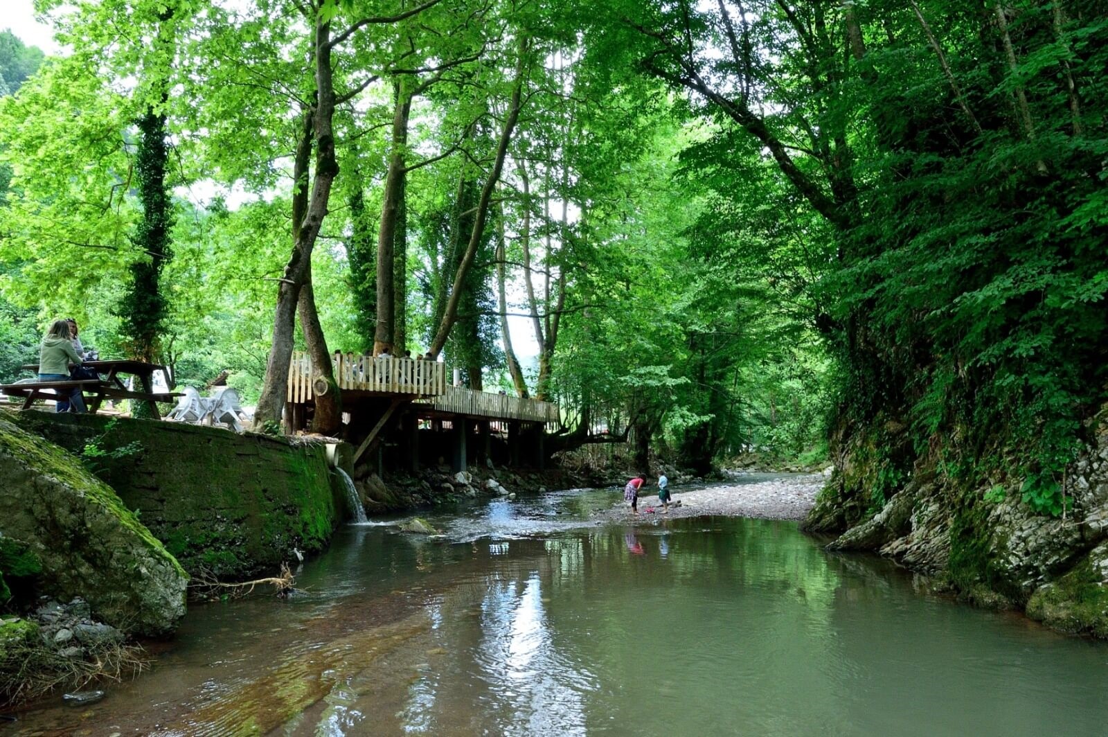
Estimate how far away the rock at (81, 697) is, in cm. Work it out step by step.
Edges: (62, 699), (105, 695)
True span ≈ 24.6 cm
Span in pixels = √((105 − 62)² + (699 − 695)²) = 43 px
Focal length ≈ 670 px
Depth = focal length × true span ÷ span in pixels = 670 × 24.6 ÷ 43 = 383.3 cm
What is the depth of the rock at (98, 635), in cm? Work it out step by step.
Edges: (73, 635), (122, 634)
True span ≈ 32.1 cm
Span in pixels = √((122 − 73)² + (635 − 634)²) = 49 px
Depth = focal length × true span ÷ span in pixels = 670 × 32.1 ÷ 49 = 438.9 cm
